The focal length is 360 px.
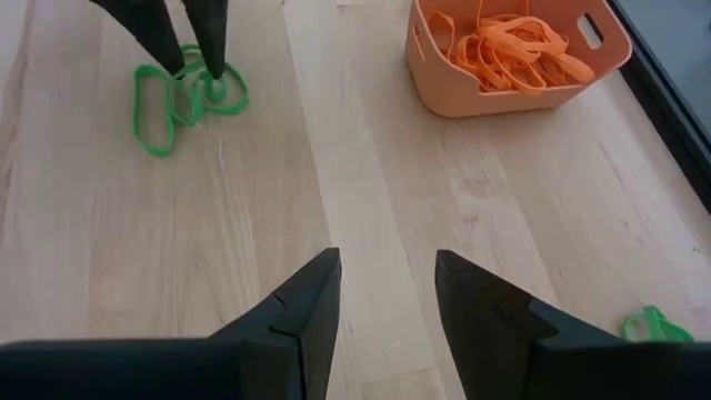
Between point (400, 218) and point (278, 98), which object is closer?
point (400, 218)

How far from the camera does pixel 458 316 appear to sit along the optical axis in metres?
0.088

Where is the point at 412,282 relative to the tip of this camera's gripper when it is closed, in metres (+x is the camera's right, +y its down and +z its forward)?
(0.025, 0.034, 0.119)

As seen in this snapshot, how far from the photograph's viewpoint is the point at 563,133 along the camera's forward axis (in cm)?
29.5

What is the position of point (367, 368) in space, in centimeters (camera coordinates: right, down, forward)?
(0.6, 9.6, 20.5)

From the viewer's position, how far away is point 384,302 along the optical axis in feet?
0.727

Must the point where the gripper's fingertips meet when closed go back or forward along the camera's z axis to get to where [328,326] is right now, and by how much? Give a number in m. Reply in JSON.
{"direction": "back", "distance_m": 0.026}

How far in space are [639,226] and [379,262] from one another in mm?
203

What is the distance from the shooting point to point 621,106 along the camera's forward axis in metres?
0.317

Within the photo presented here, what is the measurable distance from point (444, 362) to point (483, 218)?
10.0cm

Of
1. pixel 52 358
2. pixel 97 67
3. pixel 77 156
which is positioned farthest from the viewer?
pixel 97 67

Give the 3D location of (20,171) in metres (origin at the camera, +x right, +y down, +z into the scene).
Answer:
(-0.211, -0.018, 0.223)

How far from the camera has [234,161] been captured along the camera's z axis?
246 mm

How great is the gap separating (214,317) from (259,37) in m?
0.218

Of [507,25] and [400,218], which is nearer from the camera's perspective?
[400,218]

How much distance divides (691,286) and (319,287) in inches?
12.05

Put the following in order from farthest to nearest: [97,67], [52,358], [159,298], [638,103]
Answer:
[638,103]
[97,67]
[159,298]
[52,358]

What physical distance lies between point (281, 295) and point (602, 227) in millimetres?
274

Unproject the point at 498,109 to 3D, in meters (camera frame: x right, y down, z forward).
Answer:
(0.106, -0.068, 0.271)

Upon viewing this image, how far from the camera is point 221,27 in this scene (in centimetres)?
22.6

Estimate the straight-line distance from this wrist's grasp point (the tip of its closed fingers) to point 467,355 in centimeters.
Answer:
3.5

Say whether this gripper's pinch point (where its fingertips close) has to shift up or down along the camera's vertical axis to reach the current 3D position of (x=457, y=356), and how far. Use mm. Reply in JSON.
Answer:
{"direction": "down", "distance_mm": 20}

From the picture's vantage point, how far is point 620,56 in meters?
0.257

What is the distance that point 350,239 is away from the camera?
0.770ft

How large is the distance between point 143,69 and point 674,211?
418 millimetres

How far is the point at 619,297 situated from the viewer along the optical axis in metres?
0.243

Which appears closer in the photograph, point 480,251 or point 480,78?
point 480,251
